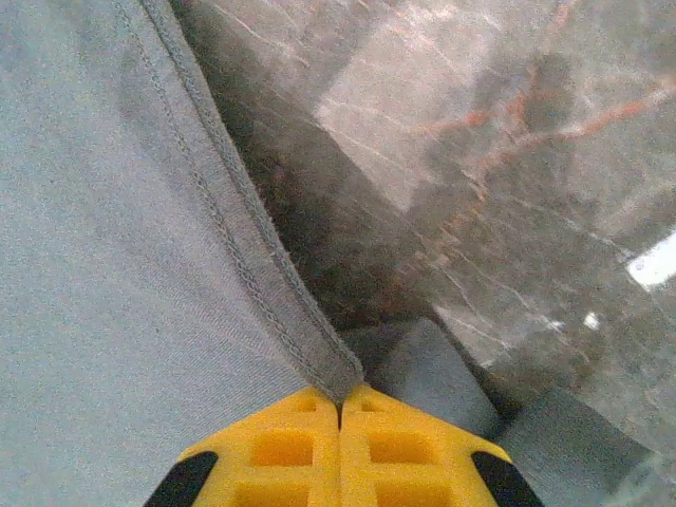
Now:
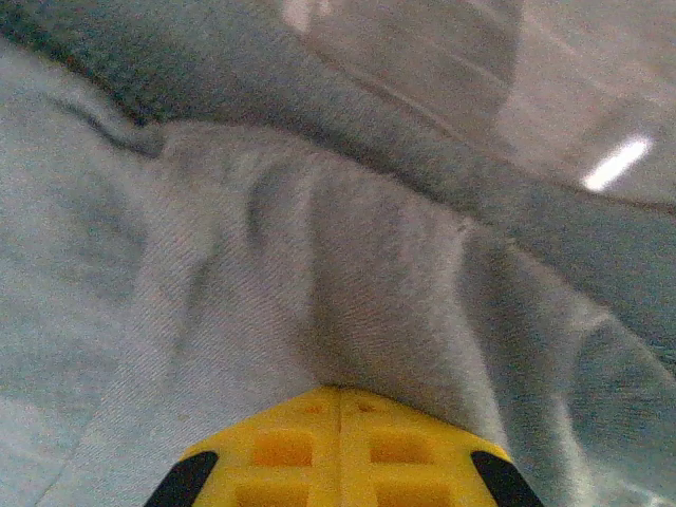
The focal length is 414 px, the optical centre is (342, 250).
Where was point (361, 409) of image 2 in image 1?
on the gripper
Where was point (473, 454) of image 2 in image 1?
on the gripper
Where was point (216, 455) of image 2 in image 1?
on the gripper
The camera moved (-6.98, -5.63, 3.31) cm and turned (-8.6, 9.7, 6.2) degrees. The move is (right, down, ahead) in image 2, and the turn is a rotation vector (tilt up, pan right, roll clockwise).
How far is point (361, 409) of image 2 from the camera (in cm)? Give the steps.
In image 1: it moves with the camera, so can't triangulate
Depth ≈ 7.9 cm
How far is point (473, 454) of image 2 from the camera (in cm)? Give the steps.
In image 1: it moves with the camera, so can't triangulate
Depth ≈ 6.3 cm
